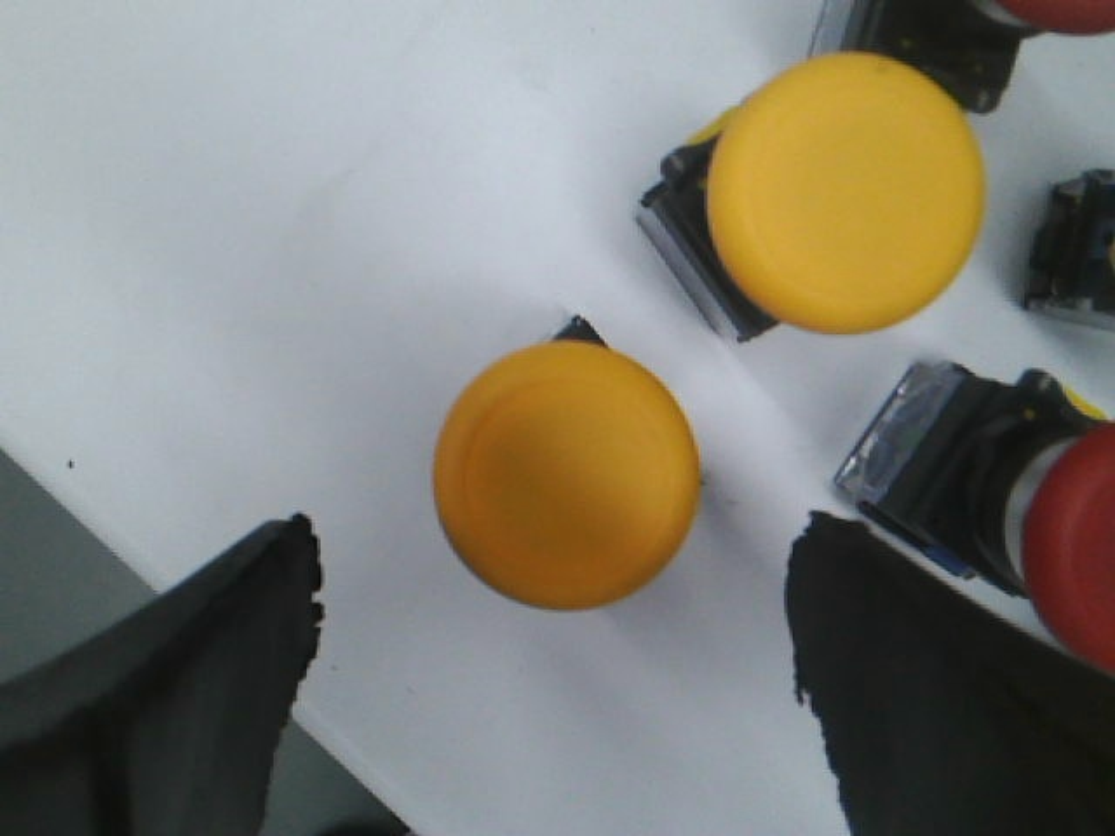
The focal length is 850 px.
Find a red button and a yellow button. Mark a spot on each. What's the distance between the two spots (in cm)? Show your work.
Red button: pixel (1070, 518), depth ~ 12.3 cm
Yellow button: pixel (845, 173), depth ~ 11.9 cm
Difference in the image plane ~ 5.9 cm
Depth difference = 12.3 - 11.9 = 0.4 cm
Straight-line distance = sqrt(difference in the image plane**2 + depth difference**2) = sqrt(5.9**2 + 0.4**2) = 5.9 cm
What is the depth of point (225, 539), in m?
0.195
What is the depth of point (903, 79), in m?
0.118
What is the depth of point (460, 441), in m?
0.120
